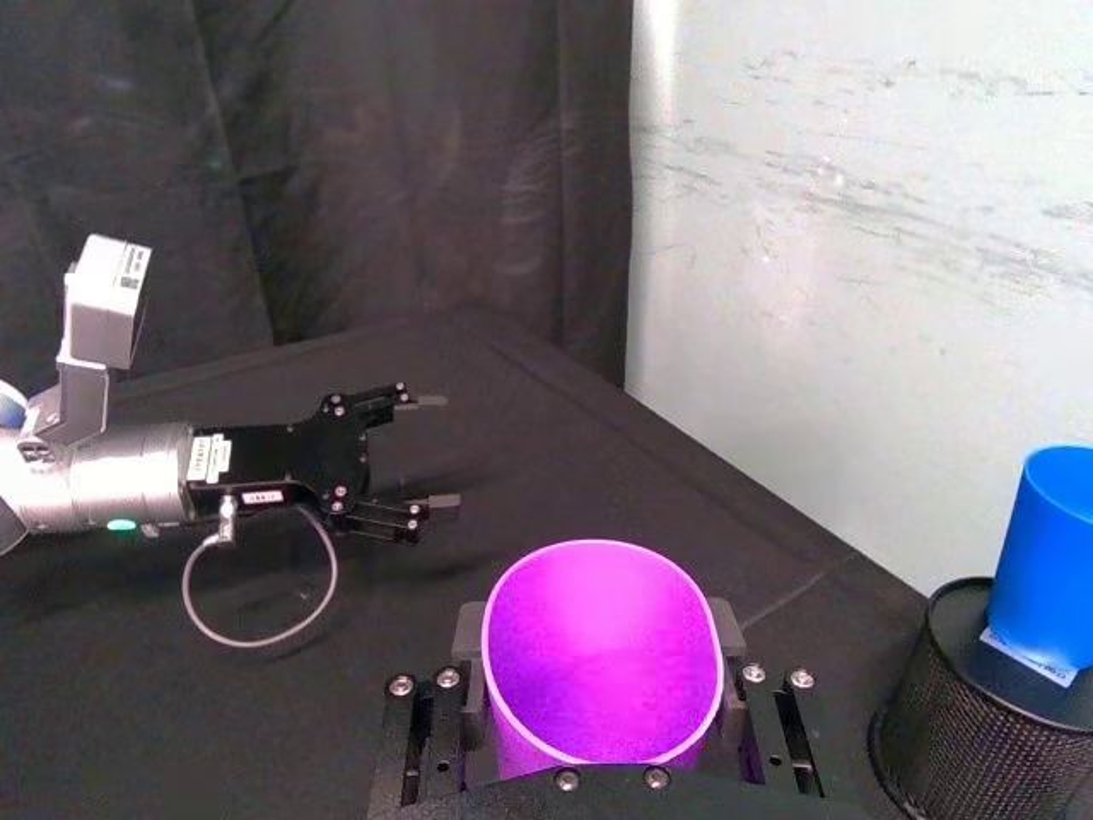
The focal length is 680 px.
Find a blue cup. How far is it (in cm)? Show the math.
Position in the image: (1042, 598)
Opposite edges: (1040, 451), (1040, 661)
Size in the image = 661 − 451 = 210 px
True size ≈ 9.1 cm
Distance from the camera = focal length × true size / size in the image = 680 × 9.1 / 210 = 29.5 cm
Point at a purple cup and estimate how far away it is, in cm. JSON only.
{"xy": [602, 650], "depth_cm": 16.6}
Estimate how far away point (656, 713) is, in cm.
16.3
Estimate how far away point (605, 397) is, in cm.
69.1
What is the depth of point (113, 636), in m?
0.424
